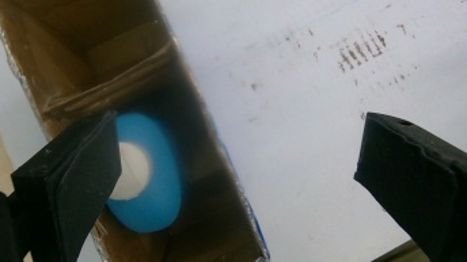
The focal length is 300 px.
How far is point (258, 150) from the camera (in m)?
0.363
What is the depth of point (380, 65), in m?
0.379
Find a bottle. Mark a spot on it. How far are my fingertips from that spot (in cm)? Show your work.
Where the fingertips would meet: pixel (234, 124), depth ≈ 11.4 cm
Bottle: pixel (155, 177), depth ≈ 18.4 cm
Forward = object depth - fingertip depth = 18.4 - 11.4 = 7.0 cm
Right of the fingertips ≈ -4.3 cm
Down from the fingertips ≈ 3.8 cm
Total distance = sqrt(forward^2 + right^2 + down^2) = sqrt(7.0^2 + (-4.3)^2 + 3.8^2) = 9.1 cm
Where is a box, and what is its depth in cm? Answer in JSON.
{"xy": [84, 44], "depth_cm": 34.1}
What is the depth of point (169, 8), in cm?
37.3
